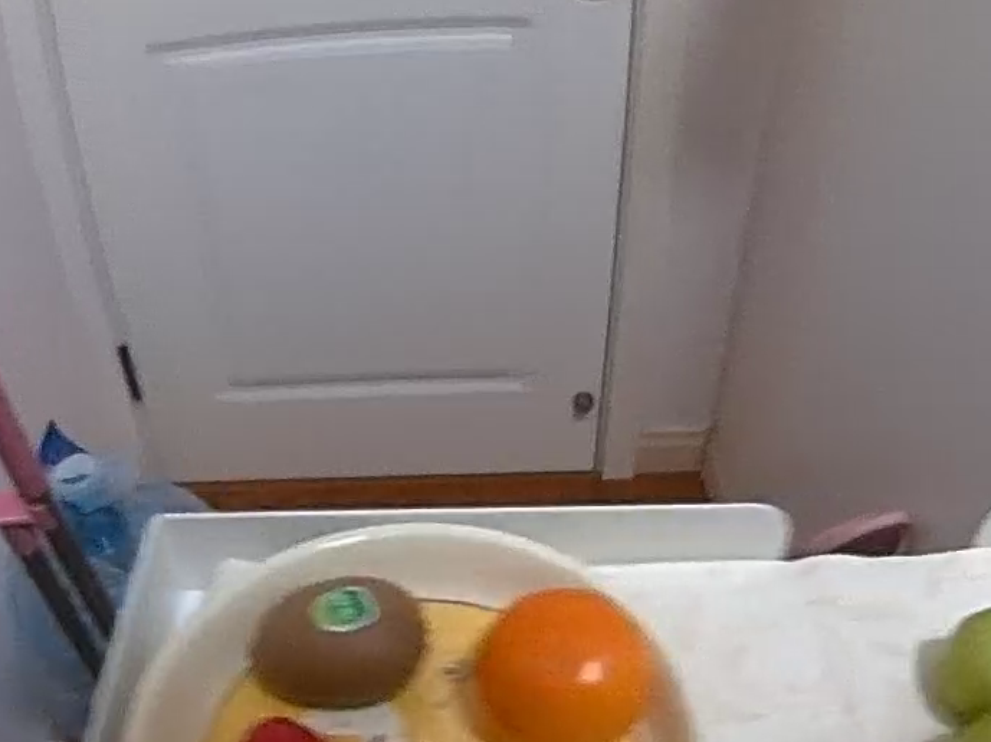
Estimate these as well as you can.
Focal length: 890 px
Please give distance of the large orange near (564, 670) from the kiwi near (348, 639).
0.08 metres
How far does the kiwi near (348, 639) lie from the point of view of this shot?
About 0.30 metres.
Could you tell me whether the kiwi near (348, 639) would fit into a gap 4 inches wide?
yep
